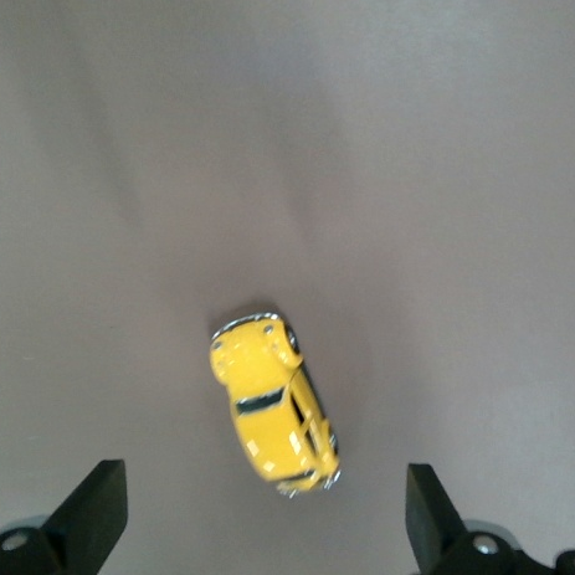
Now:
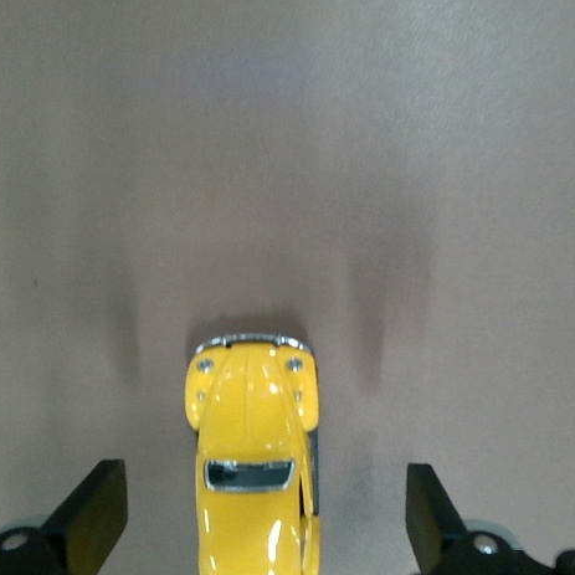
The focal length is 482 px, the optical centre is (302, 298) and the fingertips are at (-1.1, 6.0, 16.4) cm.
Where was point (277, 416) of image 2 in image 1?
[267, 363]
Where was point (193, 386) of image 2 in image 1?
[214, 360]
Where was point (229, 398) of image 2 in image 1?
[237, 360]
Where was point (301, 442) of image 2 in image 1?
[285, 375]
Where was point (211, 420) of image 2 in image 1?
[231, 376]
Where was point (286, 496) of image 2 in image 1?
[284, 408]
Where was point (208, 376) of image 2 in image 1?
[220, 351]
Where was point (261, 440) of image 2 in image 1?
[261, 380]
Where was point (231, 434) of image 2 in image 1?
[242, 380]
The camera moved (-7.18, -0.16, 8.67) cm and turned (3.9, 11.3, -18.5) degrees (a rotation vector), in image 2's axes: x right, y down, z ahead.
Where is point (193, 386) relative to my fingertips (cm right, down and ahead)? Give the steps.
In image 1: (214, 360)
Lens distortion: small
Without the rotation = (214, 360) rotated by (-3.9, -11.3, 18.5) degrees = (89, 349)
Shift in x = 89 − 193 = -104 px
Pixels from centre = 89 − 302 = -213 px
Depth = (focal length × move right − pixels from centre × move ahead) ÷ shift = (482 × (-7.18) − (-213) × 8.67) ÷ (-104) = (-3460.76 − (-1846.71)) ÷ (-104) = -1614.05 ÷ (-104) = 15.5 cm
Right of the camera = (x − centre x) × depth ÷ focal length = (193 − 302) × 15.5 ÷ 482 = -3.5 cm
Down from the camera = (y − centre y) × depth ÷ focal length = (386 − 298) × 15.5 ÷ 482 = 2.8 cm
Offset = (right, down, depth) − fingertips = (-3.5, 2.8, 15.5) − (-1.1, 6.0, 16.4) = (-2.4, -3.2, -0.9) cm
If I closed now, would that point be between the fingertips? no
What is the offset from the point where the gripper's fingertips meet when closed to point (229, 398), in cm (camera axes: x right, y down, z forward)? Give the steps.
In image 1: (237, 360)
Lens distortion: small
Without the rotation = (237, 360) rotated by (-3.9, -11.3, 18.5) degrees = (113, 356)
Shift in x = 113 − 229 = -116 px
Pixels from centre = 113 − 302 = -189 px
Depth = (focal length × move right − pixels from centre × move ahead) ÷ shift = (482 × (-7.18) − (-189) × 8.67) ÷ (-116) = (-3460.76 − (-1638.63)) ÷ (-116) = -1822.13 ÷ (-116) = 15.7 cm
Right of the camera = (x − centre x) × depth ÷ focal length = (229 − 302) × 15.7 ÷ 482 = -2.4 cm
Down from the camera = (y − centre y) × depth ÷ focal length = (398 − 298) × 15.7 ÷ 482 = 3.3 cm
Offset = (right, down, depth) − fingertips = (-2.4, 3.3, 15.7) − (-1.1, 6.0, 16.4) = (-1.3, -2.7, -0.7) cm
If I closed now, would that point be between the fingertips? no
